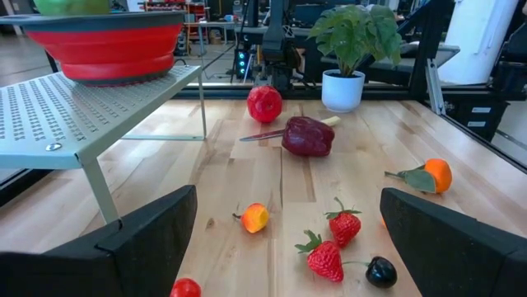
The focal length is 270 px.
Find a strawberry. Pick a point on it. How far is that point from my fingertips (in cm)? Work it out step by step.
Where the fingertips would meet: pixel (290, 197), depth ≈ 11.0 cm
Strawberry: pixel (324, 262), depth ≈ 24.9 cm
Forward = object depth - fingertip depth = 24.9 - 11.0 = 13.9 cm
Right of the fingertips ≈ 4.5 cm
Down from the fingertips ≈ 8.6 cm
Total distance = sqrt(forward^2 + right^2 + down^2) = sqrt(13.9^2 + 4.5^2 + 8.6^2) = 17.0 cm
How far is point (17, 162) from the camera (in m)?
0.184
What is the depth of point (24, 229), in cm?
32.2
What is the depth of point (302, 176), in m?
0.412
